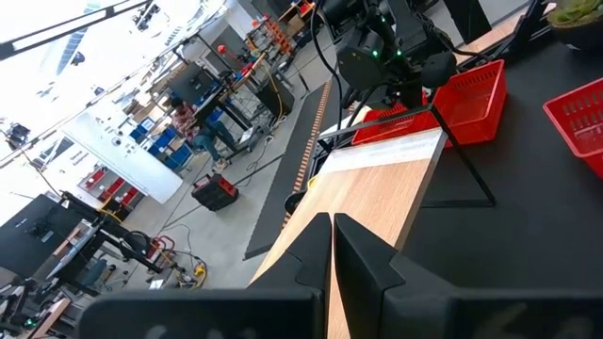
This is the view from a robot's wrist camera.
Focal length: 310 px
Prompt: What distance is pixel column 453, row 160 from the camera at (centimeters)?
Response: About 50.8 cm from the camera.

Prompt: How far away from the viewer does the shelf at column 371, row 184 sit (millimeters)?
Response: I'd estimate 365 mm.

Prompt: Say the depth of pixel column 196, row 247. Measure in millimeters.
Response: It's about 3529 mm away.

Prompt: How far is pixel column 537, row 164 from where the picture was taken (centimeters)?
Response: Around 39.9 cm.

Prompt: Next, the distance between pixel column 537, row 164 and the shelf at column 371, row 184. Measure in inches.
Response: About 9.1 in, straight-line.

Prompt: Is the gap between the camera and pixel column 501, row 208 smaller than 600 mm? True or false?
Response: true

